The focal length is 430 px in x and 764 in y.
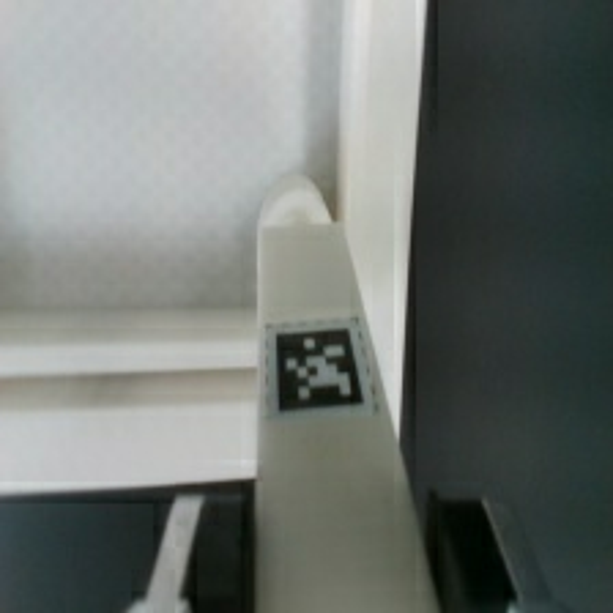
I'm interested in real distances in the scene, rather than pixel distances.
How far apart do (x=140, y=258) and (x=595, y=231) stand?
21.8 centimetres

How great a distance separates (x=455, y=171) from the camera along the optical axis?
7.95 inches

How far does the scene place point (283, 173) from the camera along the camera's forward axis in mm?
193

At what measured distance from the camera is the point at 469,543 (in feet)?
0.240

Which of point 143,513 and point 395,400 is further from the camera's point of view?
point 143,513

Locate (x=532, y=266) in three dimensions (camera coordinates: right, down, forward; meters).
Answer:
(0.109, -0.010, 0.214)

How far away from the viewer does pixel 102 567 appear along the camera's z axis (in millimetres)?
219

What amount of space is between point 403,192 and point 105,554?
176 millimetres

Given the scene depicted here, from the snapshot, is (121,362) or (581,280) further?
(581,280)

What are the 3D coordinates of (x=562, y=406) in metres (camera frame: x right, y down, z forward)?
(0.133, 0.031, 0.230)

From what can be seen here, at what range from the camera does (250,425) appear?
0.184m

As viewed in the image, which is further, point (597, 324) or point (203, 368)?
point (597, 324)

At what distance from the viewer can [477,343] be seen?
0.218 meters

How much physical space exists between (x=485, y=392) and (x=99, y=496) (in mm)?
195

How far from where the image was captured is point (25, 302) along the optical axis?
191 mm

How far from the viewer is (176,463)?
0.184m

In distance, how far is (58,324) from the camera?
181 mm

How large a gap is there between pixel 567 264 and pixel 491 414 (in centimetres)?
5.6

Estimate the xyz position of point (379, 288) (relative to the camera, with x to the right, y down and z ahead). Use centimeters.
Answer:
(2.8, -0.3, 17.9)

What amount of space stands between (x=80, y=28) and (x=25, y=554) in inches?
5.73

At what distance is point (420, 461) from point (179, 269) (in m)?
0.133

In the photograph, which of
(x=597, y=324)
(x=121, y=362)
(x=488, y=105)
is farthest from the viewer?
(x=597, y=324)

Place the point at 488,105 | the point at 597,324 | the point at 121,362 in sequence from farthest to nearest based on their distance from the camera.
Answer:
the point at 597,324, the point at 488,105, the point at 121,362
